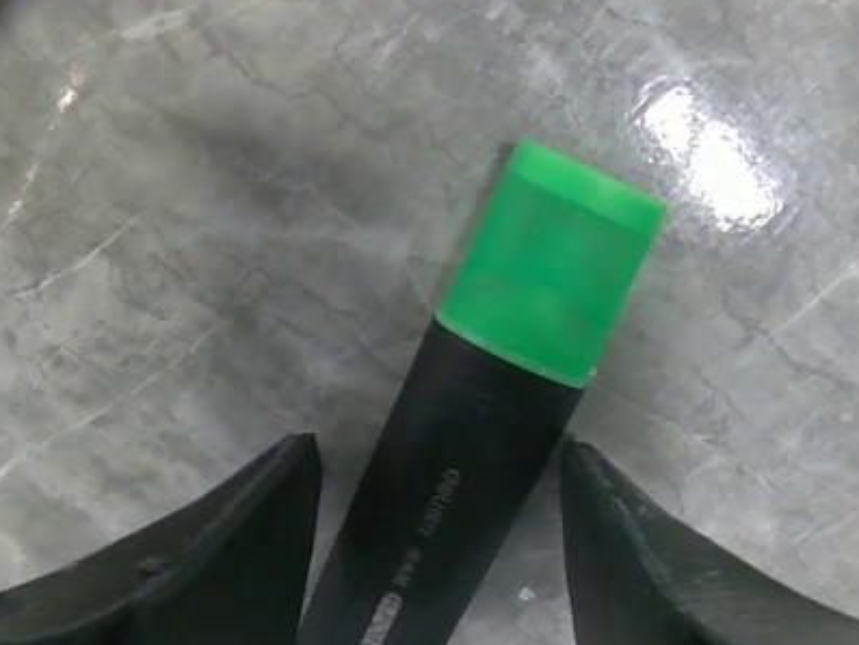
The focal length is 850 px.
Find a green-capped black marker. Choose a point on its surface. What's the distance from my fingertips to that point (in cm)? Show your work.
Where the fingertips would meet: at (439, 461), depth ≈ 14.9 cm
Green-capped black marker: at (470, 485), depth ≈ 13.6 cm
Forward = object depth − fingertip depth = 13.6 − 14.9 = -1.3 cm
Right of the fingertips ≈ 0.5 cm
Down from the fingertips ≈ 0.2 cm
Straight-line distance = √(forward² + right² + down²) = √((-1.3)² + 0.5² + 0.2²) = 1.4 cm
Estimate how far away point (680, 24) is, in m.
0.139
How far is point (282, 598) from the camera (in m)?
0.120
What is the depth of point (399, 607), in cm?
14.0
